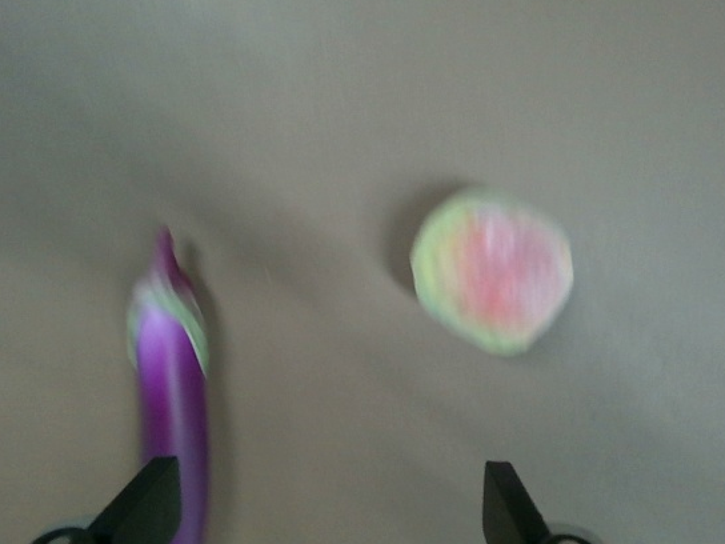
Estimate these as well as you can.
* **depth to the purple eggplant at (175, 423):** 270 mm.
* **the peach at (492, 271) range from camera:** 227 mm.
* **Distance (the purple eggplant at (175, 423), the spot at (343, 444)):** 99 mm.
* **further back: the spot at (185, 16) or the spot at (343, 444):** The spot at (343, 444).
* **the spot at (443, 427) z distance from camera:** 306 mm.
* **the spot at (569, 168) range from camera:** 277 mm.
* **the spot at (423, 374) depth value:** 300 mm.
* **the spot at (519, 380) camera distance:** 300 mm.
